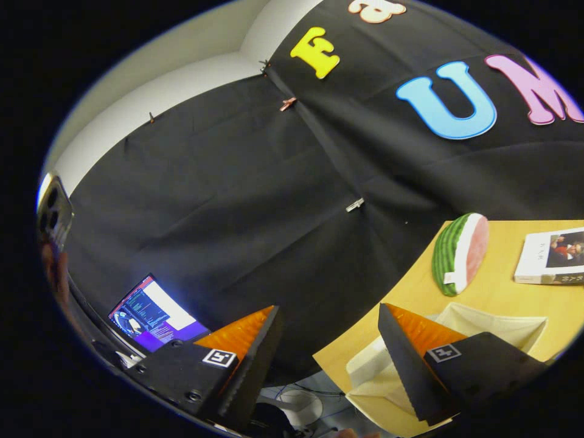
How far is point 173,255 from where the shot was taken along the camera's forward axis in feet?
2.661

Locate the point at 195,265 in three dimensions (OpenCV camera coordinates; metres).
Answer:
(-0.454, 0.234, 0.825)

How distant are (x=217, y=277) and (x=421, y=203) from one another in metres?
1.008

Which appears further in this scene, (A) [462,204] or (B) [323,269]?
(B) [323,269]

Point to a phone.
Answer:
(54, 210)

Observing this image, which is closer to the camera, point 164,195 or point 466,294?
point 466,294

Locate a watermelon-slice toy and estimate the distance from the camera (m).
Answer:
(460, 252), 0.358 m

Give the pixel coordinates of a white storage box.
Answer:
(504, 330)

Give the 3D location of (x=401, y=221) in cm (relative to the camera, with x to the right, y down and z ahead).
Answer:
(54.8, 1.2, 90.3)

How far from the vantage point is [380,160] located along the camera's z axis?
81.6 cm

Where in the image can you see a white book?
(557,255)

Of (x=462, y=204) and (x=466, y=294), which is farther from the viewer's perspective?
(x=462, y=204)

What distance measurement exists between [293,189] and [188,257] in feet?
2.024

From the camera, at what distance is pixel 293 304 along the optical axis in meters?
0.891

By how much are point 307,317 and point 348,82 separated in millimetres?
1306

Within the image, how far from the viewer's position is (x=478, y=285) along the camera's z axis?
0.318 metres

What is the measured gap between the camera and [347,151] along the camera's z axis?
941 millimetres

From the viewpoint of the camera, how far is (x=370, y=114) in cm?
70.4

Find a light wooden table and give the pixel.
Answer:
[501, 292]

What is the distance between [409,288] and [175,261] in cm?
97.8

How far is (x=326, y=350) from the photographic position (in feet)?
1.747

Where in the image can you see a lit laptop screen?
[148, 313]

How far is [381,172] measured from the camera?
85.5 centimetres
